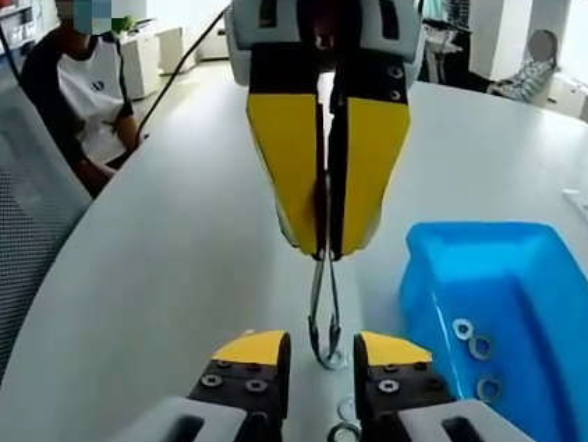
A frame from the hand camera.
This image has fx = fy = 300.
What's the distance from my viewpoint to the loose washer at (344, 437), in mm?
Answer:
About 117 millimeters.
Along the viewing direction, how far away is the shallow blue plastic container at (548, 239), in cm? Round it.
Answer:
Somewhere near 15 centimeters.
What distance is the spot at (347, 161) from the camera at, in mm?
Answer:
Roughly 80 millimeters.
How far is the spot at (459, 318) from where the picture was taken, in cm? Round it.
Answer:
I'd say 16 centimeters.
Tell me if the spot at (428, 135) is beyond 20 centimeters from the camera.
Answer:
Yes
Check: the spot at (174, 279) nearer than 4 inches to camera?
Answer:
No
